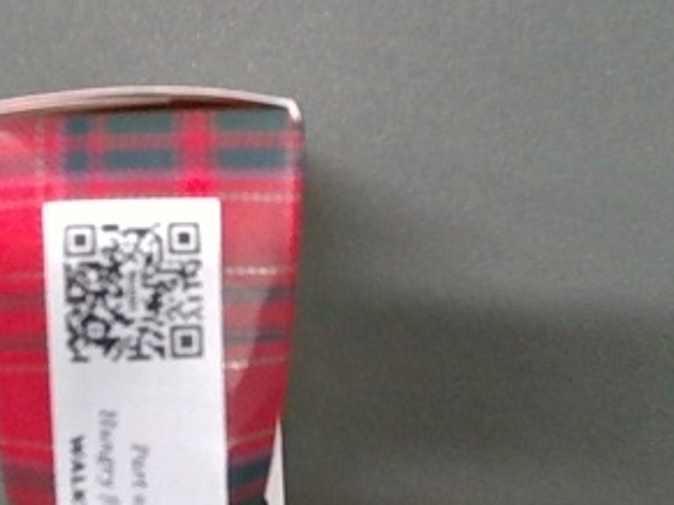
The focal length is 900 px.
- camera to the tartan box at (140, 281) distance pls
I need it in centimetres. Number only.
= 9.7
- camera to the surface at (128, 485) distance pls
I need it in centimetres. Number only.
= 10.0
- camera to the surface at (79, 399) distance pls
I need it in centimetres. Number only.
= 9.7
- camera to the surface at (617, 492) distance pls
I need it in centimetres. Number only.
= 20.5
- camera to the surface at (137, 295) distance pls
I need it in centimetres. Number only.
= 9.7
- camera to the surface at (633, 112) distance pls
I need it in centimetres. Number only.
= 19.6
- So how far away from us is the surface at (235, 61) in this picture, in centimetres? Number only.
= 19.1
